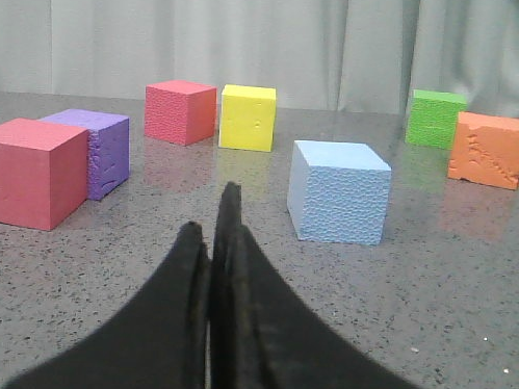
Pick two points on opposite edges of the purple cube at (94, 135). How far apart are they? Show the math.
Actual span ≈ 7.4 cm
Opposite edges: (79, 110), (122, 181)
Span in pixels = √((122 − 79)² + (181 − 110)²) = 83 px
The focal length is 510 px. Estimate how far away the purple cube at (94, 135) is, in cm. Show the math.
Depth = focal length × actual span / span in pixels = 510 × 7.4 / 83 = 45.5 cm
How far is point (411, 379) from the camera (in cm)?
24.6
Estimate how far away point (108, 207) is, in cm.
40.6
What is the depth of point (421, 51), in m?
0.778
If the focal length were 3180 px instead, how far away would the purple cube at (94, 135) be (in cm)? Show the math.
Depth = focal length × actual span / span in pixels = 3180 × 7.4 / 83 = 283.5 cm
